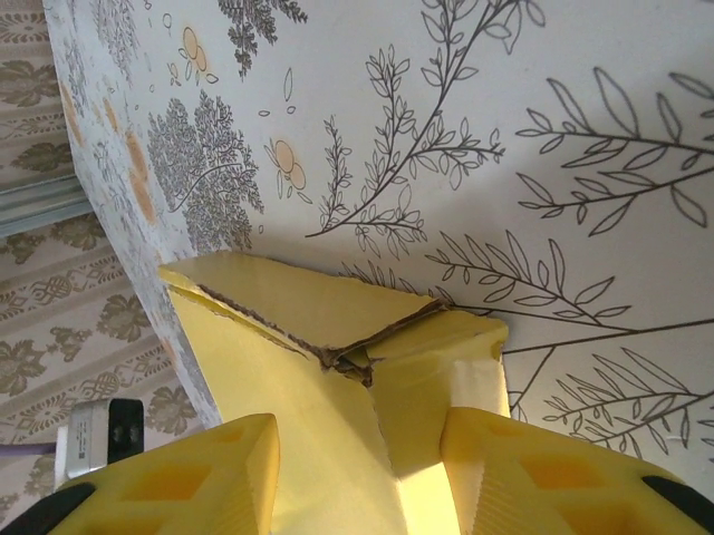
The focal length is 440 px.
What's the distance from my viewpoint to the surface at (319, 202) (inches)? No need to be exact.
5 inches

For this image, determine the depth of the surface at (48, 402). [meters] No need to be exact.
0.53 meters

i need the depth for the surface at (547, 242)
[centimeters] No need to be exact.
7 centimeters

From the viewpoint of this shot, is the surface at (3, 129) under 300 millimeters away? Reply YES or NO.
NO

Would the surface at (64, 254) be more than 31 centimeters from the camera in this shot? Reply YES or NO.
YES

